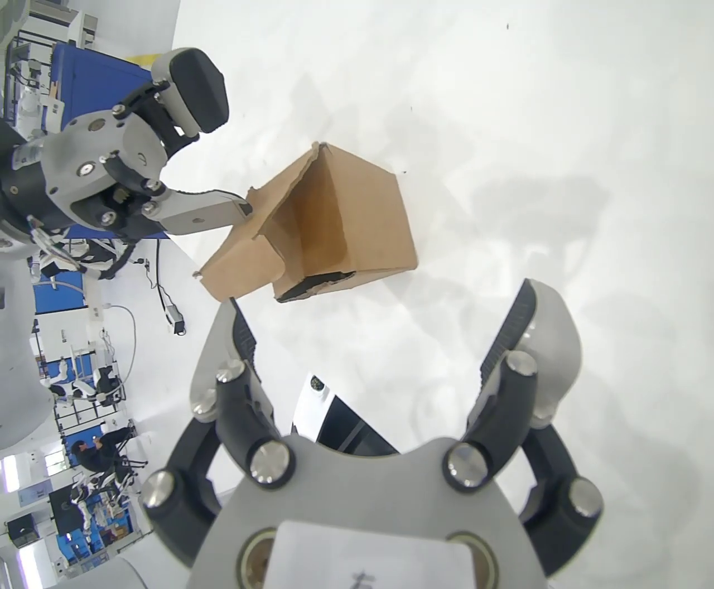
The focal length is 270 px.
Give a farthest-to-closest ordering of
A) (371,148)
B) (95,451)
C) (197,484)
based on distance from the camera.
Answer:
(95,451)
(371,148)
(197,484)

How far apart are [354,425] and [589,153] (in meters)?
0.817

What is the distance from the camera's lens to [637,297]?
0.474 ft

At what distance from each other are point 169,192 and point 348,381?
22.1 cm

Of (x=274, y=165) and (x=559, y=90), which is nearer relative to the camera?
(x=559, y=90)

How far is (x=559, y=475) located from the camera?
66mm

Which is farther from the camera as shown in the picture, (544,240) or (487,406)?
(544,240)

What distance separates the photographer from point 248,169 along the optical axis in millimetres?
335

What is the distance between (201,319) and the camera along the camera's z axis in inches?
81.68

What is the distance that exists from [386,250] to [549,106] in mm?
131

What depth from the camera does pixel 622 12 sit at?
13.1cm

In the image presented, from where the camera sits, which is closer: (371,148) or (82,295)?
(371,148)

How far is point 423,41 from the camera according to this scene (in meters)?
0.197

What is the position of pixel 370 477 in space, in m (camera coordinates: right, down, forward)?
(0.000, 0.042, 0.056)

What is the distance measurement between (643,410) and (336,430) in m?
0.803

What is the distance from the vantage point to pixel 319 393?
808 mm

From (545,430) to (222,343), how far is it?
0.105 m

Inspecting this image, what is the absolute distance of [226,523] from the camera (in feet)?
0.158

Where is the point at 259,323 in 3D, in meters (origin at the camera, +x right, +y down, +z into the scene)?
(-0.143, 0.058, 0.352)

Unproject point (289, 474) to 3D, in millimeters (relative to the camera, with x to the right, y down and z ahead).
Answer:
(-17, 42, 55)

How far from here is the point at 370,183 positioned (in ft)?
0.607

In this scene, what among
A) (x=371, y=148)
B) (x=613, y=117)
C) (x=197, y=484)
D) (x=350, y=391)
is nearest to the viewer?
(x=197, y=484)

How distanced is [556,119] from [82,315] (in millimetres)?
5781
